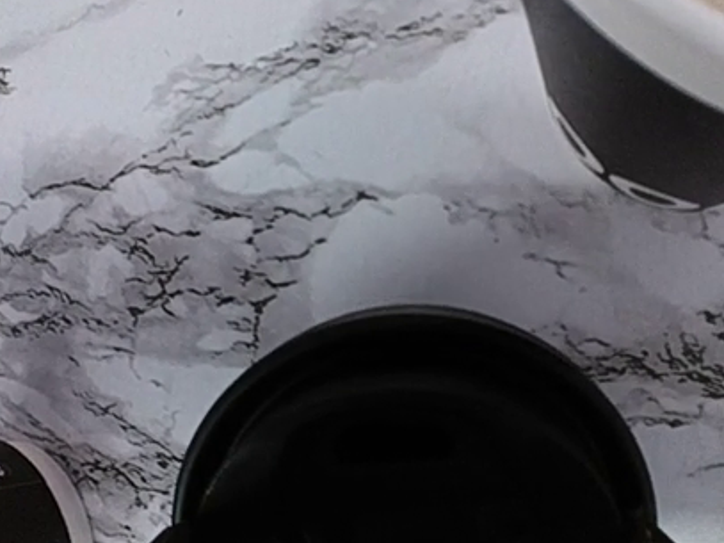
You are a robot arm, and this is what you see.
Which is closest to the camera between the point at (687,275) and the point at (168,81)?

point at (687,275)

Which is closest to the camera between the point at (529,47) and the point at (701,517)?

point at (701,517)

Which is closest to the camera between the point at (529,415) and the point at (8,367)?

point at (529,415)

